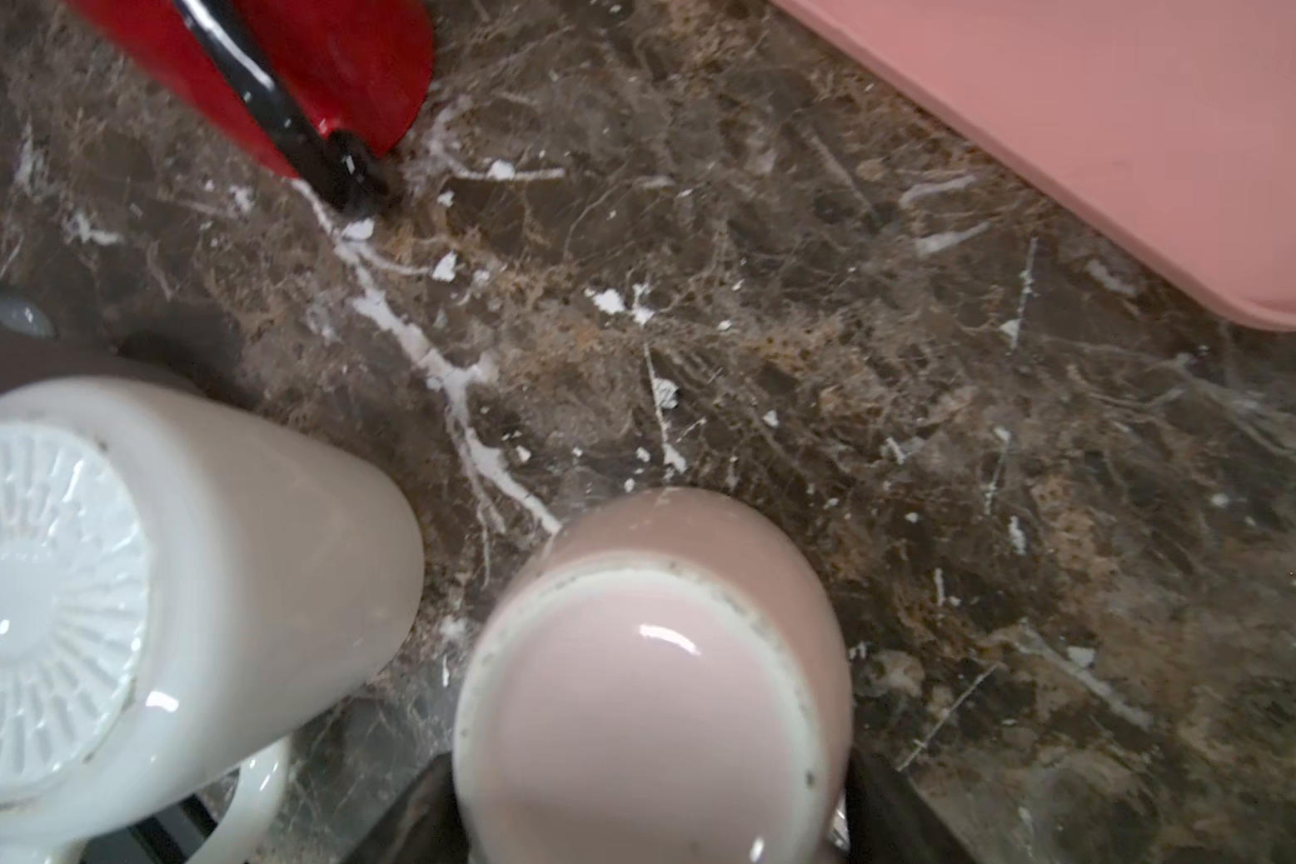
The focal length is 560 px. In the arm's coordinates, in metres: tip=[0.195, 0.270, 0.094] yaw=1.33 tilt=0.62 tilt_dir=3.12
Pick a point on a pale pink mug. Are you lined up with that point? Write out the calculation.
Pale pink mug: at (651, 727)
Where the gripper would land if lowered vertically: (652, 781)
Offset right in the picture ~ 0.002 m
Offset up in the picture ~ 0.013 m
Picture right, in the arm's axes = (cos(yaw), sin(yaw)) = (cos(1.33), sin(1.33)) = (0.238, 0.971)
Picture up, in the arm's axes = (-sin(yaw), cos(yaw)) = (-0.971, 0.238)
Move = offset right * picture right + offset up * picture up = 0.002 * (0.238, 0.971) + 0.013 * (-0.971, 0.238) = (-0.012, 0.005) m
Goal = tip + move = (0.195, 0.270) + (-0.012, 0.005) = (0.183, 0.275) m
Length of the move = sqrt((-0.012)**2 + 0.005**2) = 0.013 m
Lined up (within 0.02 m)? 0.013 < 0.02, so yes
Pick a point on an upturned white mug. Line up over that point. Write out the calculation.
Upturned white mug: at (118, 590)
Where the gripper would land if lowered vertically: (652, 781)
Offset right in the picture ~ -0.105 m
Offset up in the picture ~ 0.029 m
Picture right, in the arm's axes = (cos(yaw), sin(yaw)) = (cos(1.33), sin(1.33)) = (0.238, 0.971)
Picture up, in the arm's axes = (-sin(yaw), cos(yaw)) = (-0.971, 0.238)
Move = offset right * picture right + offset up * picture up = -0.105 * (0.238, 0.971) + 0.029 * (-0.971, 0.238) = (-0.053, -0.095) m
Goal = tip + move = (0.195, 0.270) + (-0.053, -0.095) = (0.142, 0.175) m
Length of the move = sqrt((-0.053)**2 + (-0.095)**2) = 0.109 m
Lined up already (within 0.02 m)? 0.109 >= 0.02, so no
